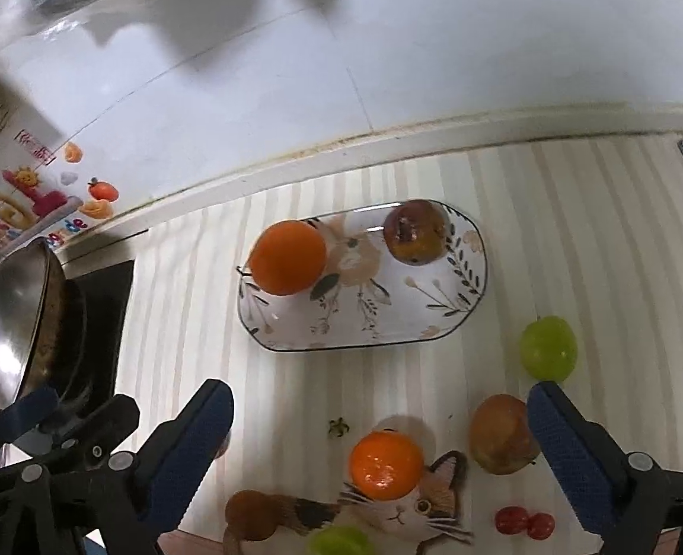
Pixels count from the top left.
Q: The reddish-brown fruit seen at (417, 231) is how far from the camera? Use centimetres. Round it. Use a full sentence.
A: From the lens, the reddish-brown fruit seen at (417, 231) is about 33 centimetres away.
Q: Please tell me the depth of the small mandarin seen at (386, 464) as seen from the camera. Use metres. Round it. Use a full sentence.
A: The distance from the camera to the small mandarin seen at (386, 464) is 0.28 metres.
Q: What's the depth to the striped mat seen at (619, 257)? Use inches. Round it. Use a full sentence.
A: The striped mat seen at (619, 257) is at a depth of 12 inches.
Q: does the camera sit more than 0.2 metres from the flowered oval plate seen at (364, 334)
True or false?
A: true
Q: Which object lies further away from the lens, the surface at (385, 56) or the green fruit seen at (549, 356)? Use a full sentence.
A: Of the pair the surface at (385, 56) and the green fruit seen at (549, 356), the one farther out is the surface at (385, 56).
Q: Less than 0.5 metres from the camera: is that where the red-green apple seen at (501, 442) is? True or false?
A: true
